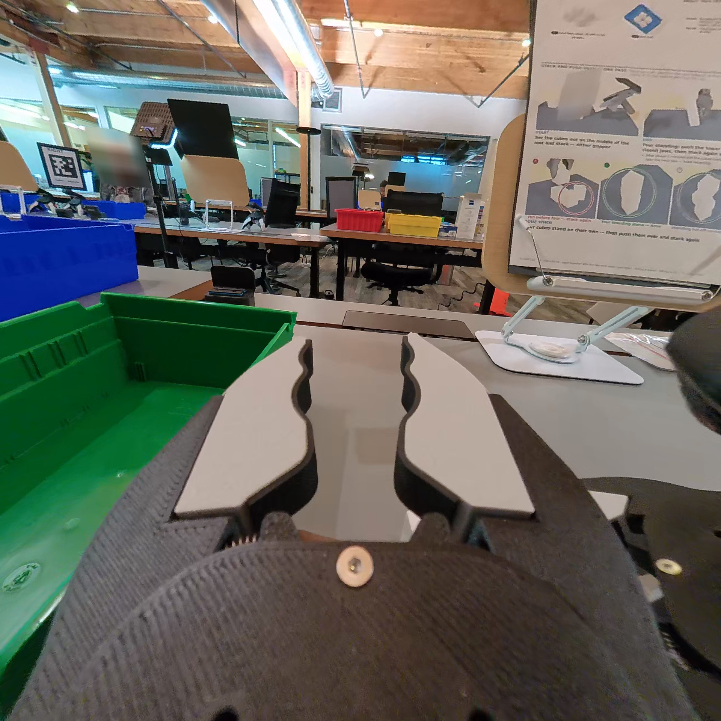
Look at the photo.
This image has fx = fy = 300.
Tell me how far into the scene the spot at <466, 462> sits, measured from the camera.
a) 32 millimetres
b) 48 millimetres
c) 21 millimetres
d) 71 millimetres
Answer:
d)
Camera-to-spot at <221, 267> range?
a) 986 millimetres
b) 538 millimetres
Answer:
b)
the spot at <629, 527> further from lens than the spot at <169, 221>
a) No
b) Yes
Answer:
a)
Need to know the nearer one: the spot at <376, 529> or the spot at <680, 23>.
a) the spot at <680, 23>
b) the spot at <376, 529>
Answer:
b)
